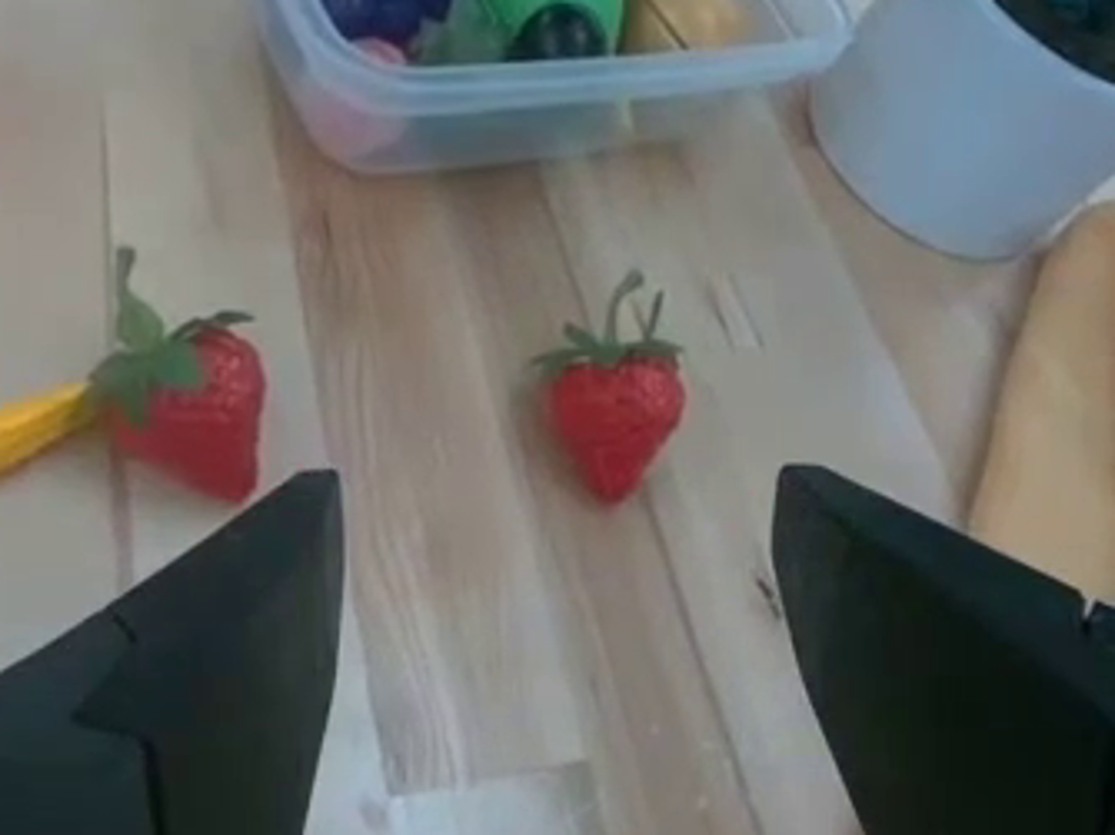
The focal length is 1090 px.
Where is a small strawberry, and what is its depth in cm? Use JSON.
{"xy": [614, 394], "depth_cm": 24.9}
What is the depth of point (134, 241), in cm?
26.1
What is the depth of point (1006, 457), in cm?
30.2
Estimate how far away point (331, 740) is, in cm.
21.1
